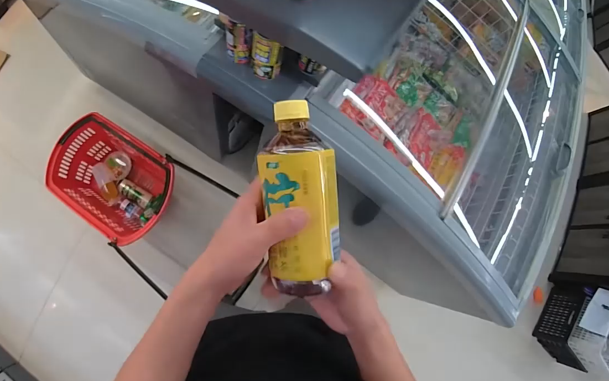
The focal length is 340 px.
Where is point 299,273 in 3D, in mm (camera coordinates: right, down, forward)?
(-4, 72, 291)

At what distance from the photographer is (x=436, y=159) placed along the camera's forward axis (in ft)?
4.206

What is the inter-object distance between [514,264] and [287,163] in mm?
826

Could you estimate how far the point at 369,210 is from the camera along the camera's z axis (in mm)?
1357

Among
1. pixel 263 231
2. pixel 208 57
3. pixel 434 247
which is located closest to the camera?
pixel 263 231

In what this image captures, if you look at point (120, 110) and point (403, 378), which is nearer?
point (403, 378)

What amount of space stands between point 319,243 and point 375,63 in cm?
21.7

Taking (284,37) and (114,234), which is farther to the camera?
(114,234)

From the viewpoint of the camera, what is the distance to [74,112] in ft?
4.622

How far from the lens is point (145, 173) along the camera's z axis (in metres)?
1.330

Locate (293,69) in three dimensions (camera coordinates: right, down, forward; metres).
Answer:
(-0.016, -0.220, 0.589)

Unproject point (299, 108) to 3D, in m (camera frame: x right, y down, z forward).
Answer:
(-0.003, -0.073, 0.294)

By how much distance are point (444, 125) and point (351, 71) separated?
1181 millimetres

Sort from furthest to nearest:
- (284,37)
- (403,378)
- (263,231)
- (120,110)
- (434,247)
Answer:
(120,110), (434,247), (284,37), (403,378), (263,231)

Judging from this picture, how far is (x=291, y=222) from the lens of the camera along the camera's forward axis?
0.884ft

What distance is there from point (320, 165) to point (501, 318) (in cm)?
77.4

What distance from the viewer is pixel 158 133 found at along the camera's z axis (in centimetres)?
124.8

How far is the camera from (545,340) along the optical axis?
61.89 inches

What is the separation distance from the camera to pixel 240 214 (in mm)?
302

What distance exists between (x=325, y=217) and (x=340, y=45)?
20.3 centimetres

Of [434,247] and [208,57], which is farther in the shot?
[434,247]

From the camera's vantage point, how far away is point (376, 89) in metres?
1.176

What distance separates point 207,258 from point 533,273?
0.852 m
